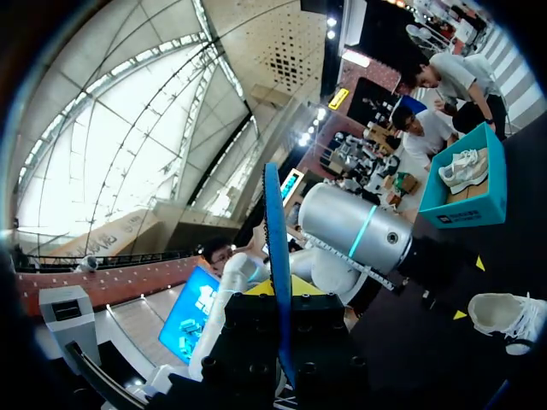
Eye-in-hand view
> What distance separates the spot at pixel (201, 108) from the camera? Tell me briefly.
The depth is 13.6 ft.
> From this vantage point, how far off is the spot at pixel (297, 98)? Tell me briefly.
19.0 ft.
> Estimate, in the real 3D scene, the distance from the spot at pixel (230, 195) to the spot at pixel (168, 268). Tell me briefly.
Around 13.4 ft.
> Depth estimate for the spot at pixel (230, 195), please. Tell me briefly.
22.5 ft, roughly.
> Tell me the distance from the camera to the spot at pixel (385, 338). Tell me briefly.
I'd estimate 1.6 ft.
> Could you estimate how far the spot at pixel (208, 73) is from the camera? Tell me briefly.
The spot at pixel (208, 73) sits about 12.0 ft away.
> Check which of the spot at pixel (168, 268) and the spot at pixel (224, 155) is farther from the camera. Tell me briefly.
The spot at pixel (224, 155) sits farther back.
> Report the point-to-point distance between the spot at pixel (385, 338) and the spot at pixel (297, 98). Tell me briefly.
Roughly 23.2 ft in a straight line.
